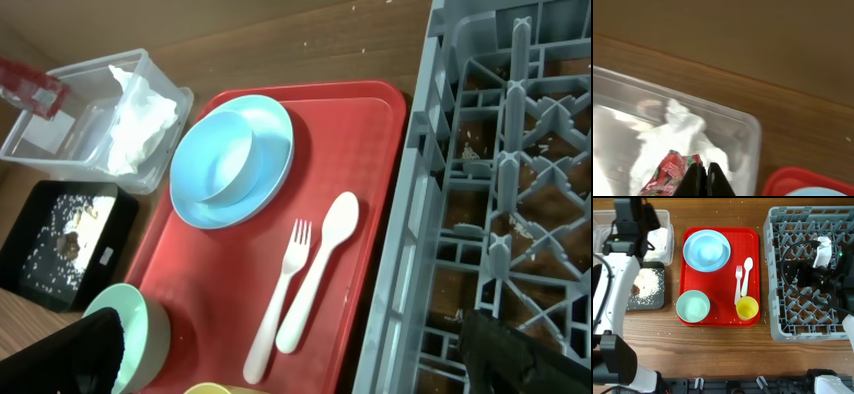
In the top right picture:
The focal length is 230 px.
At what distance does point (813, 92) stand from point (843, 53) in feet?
0.350

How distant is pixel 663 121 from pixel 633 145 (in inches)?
2.29

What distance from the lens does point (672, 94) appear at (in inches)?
11.71

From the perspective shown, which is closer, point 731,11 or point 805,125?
point 731,11

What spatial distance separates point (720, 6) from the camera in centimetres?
33.6

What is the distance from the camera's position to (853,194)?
36.0 centimetres

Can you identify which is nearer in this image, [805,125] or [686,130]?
[686,130]

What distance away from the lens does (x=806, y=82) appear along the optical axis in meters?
0.428

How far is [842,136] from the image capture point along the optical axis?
415 millimetres

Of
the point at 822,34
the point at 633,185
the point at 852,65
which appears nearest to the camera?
the point at 633,185

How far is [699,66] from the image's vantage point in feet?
1.470

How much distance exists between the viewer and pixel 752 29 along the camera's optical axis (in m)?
0.357

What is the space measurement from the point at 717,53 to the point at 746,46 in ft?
0.188

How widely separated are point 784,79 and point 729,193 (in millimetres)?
388

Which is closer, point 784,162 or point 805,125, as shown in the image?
point 784,162

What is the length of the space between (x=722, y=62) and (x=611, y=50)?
0.219 m

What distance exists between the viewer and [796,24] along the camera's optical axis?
0.333 metres

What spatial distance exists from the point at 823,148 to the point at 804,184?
73 mm

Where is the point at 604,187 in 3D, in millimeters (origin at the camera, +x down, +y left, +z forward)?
(124, 166, 315)

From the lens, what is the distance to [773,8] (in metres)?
0.321

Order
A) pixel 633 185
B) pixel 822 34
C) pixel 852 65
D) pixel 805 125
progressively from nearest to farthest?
pixel 633 185 → pixel 822 34 → pixel 852 65 → pixel 805 125

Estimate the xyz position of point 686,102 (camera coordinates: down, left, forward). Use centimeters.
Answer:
(0.5, 4.8, 30.0)

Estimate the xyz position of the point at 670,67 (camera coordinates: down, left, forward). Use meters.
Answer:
(-0.058, 0.102, 0.438)
